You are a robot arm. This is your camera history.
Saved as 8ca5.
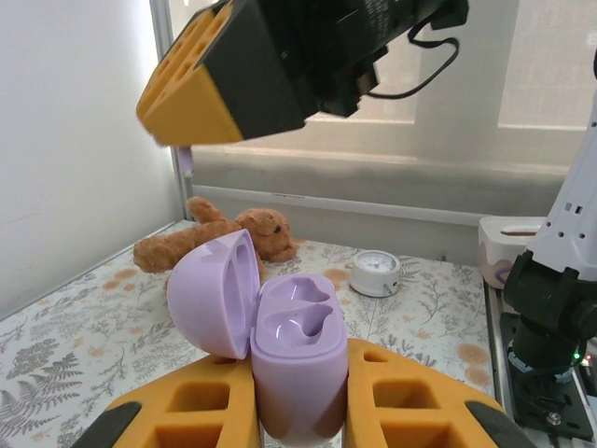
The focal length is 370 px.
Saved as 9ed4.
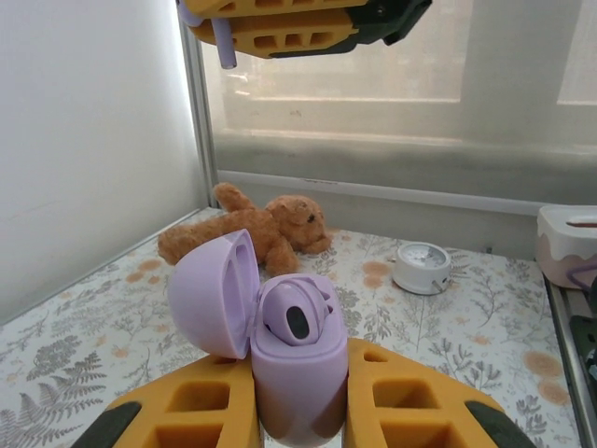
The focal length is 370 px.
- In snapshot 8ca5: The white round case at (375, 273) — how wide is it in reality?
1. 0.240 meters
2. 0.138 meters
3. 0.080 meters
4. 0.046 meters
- 3
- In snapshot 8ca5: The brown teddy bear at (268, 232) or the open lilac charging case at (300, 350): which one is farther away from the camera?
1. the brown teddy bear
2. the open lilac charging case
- 1
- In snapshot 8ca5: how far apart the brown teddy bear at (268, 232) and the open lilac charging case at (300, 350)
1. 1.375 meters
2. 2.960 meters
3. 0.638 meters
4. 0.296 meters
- 3
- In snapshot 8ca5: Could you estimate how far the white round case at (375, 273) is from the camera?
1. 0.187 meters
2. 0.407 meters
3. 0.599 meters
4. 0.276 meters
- 3
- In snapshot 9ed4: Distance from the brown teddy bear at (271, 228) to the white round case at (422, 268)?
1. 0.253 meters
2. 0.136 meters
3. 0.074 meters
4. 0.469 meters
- 1
